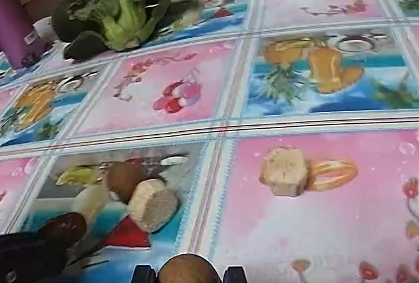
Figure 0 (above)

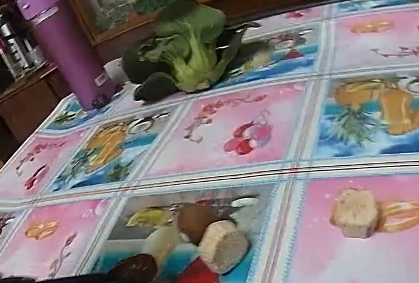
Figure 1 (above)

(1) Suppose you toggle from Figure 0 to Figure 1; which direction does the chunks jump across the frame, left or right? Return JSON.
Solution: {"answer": "right"}
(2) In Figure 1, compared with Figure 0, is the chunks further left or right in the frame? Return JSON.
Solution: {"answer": "right"}
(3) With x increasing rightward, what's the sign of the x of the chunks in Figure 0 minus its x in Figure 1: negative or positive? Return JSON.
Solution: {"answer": "negative"}
